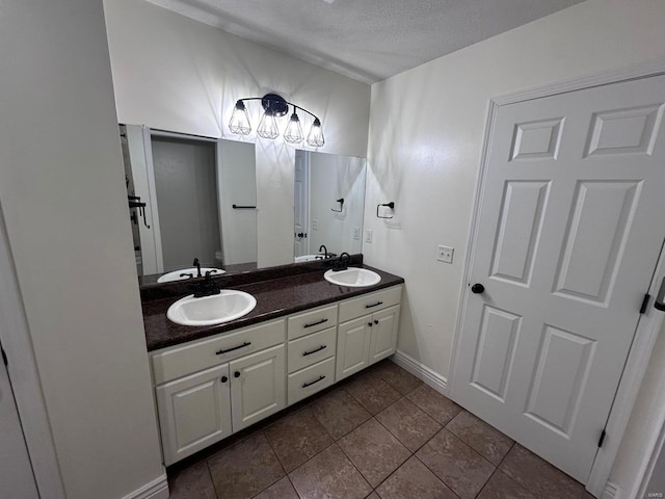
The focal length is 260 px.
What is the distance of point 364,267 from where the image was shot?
8.23ft

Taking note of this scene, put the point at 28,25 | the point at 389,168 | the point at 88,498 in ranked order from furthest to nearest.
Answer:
1. the point at 389,168
2. the point at 88,498
3. the point at 28,25

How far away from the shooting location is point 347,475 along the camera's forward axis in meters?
1.41

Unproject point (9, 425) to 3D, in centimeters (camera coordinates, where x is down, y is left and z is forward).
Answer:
(61, 112, 91)

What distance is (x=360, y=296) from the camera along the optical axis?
1.92 m

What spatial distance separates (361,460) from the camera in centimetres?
150

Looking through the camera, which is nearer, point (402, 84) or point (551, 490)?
point (551, 490)

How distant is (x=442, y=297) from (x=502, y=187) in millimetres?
857

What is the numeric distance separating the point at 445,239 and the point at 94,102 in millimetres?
1964

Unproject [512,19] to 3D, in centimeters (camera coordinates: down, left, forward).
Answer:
(-121, -95, 138)

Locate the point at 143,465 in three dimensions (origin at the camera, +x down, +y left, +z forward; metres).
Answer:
(0.99, 0.86, 1.20)

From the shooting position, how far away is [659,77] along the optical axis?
109 cm

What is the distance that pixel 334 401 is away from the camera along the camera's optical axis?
1.92 meters

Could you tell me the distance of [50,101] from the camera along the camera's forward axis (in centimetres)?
83

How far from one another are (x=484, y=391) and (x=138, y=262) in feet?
7.76

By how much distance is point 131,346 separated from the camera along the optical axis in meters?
1.08

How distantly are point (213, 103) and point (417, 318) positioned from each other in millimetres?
2141

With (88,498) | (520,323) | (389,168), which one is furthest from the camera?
(389,168)

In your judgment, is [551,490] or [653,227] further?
[551,490]

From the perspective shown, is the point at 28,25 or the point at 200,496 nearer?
the point at 28,25

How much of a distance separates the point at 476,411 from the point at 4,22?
284 centimetres

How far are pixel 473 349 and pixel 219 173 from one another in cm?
212

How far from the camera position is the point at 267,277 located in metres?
2.04
